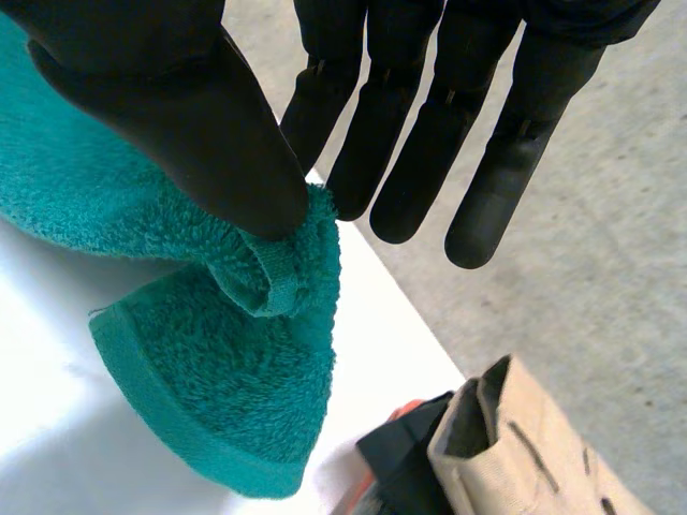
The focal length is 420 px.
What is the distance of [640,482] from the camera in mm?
610

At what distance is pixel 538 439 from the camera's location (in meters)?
0.268

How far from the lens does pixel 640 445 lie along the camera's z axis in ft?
1.969

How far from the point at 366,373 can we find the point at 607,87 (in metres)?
0.478

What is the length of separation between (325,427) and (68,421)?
22.9 cm

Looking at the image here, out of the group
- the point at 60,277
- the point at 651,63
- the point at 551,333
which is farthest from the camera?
the point at 551,333

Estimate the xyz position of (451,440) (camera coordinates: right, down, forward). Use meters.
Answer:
(0.079, 0.132, 0.298)

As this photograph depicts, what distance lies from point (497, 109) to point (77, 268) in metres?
0.557

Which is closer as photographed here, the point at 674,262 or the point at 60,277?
the point at 60,277

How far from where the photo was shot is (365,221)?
736mm

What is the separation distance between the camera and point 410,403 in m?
0.475

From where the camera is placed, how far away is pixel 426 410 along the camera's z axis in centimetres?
34.3

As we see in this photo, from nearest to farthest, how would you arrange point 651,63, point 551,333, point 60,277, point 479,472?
point 479,472
point 60,277
point 651,63
point 551,333

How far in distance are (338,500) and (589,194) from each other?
0.495 metres

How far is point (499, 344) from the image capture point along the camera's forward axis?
2.190 ft

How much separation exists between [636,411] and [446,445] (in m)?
0.471

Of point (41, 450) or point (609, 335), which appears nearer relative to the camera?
point (41, 450)

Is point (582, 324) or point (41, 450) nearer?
point (41, 450)

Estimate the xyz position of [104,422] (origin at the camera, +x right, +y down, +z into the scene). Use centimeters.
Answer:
(-16.0, 11.4, 28.5)

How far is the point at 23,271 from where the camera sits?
0.304 m

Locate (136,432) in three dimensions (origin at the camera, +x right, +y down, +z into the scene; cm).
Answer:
(-14.2, 12.6, 29.4)

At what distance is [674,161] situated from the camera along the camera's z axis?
20.54 inches

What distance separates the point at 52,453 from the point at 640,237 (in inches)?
26.01
